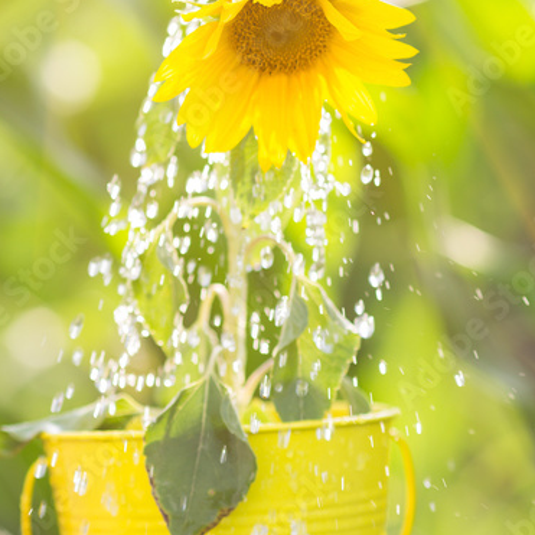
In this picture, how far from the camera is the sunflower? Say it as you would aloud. Five hundred seventy-one millimetres.
